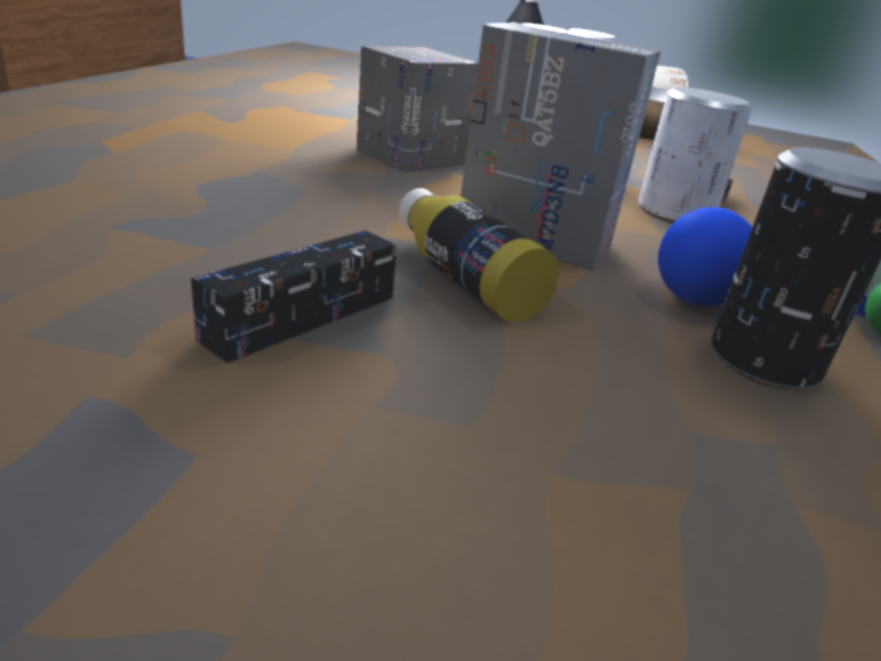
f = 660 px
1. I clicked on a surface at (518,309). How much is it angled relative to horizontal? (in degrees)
About 90°.
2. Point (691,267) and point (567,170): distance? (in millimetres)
About 110 mm.
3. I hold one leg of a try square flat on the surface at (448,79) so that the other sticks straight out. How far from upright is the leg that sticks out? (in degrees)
About 90°.
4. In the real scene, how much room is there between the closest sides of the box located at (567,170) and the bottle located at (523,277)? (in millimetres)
About 27 mm.
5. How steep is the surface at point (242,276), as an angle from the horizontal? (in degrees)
About 0°.
